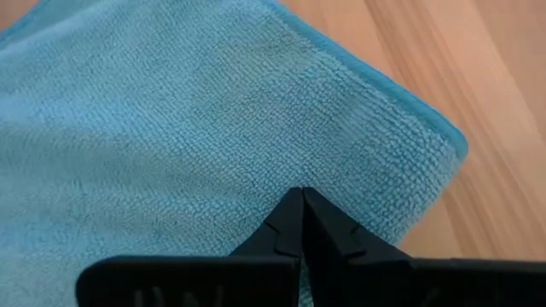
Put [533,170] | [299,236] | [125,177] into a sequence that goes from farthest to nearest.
1. [125,177]
2. [533,170]
3. [299,236]

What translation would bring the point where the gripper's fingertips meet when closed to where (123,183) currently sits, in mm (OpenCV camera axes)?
(-75, -7, 8)

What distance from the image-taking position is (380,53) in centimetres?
10.2

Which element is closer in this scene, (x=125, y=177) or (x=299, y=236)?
(x=299, y=236)

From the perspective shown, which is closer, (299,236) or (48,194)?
(299,236)

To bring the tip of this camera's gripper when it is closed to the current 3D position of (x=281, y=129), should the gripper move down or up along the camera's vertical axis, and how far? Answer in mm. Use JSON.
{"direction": "up", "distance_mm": 30}

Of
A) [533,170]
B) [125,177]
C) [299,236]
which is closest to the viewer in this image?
[299,236]

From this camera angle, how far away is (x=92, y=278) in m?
0.034

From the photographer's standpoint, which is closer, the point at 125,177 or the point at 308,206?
the point at 308,206

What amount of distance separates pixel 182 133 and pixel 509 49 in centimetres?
12.7

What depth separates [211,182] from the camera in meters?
0.110

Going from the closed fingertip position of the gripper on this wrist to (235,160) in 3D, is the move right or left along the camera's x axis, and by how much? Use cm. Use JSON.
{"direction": "left", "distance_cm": 2.6}

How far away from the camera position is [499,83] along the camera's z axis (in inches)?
3.73

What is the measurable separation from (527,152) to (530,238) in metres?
0.027

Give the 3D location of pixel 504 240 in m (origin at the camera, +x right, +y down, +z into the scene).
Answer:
(0.072, 0.026, 0.086)

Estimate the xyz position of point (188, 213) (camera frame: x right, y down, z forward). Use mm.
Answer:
(-34, 23, 109)

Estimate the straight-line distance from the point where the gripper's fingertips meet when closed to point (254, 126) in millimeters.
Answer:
36

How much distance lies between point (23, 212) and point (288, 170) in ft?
0.398

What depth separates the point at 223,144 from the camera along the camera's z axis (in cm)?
11.2

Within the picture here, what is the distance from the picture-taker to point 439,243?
0.089 meters

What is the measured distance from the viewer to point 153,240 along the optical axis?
111 mm

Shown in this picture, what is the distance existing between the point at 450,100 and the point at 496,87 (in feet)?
0.053

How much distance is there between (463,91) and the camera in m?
0.095

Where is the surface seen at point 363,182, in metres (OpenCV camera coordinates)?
(0.031, 0.009, 0.098)

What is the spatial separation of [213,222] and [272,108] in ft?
0.165

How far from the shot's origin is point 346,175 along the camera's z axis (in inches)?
3.95
